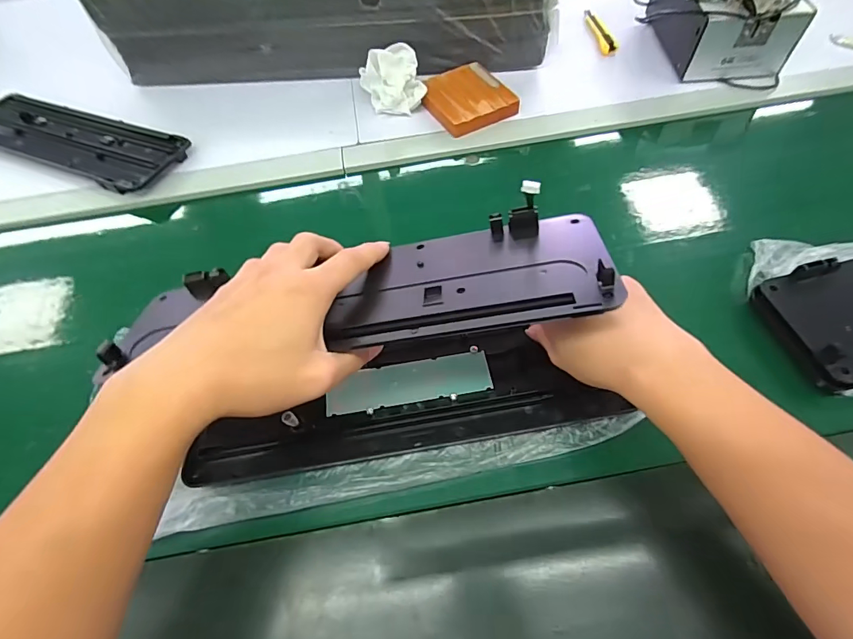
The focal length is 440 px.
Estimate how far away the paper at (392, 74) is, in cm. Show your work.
Opposite edges: (397, 42), (397, 115)
True size across the view ≈ 9.6 cm
Size in pixels = 115 - 42 = 73 px
Depth = focal length * true size / size in pixels = 440 * 9.6 / 73 = 57.9 cm
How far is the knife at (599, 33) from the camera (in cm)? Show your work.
Opposite edges: (588, 9), (611, 55)
True size across the view ≈ 7.8 cm
Size in pixels = sqrt((611 - 588)^2 + (55 - 9)^2) = 51 px
Depth = focal length * true size / size in pixels = 440 * 7.8 / 51 = 67.3 cm
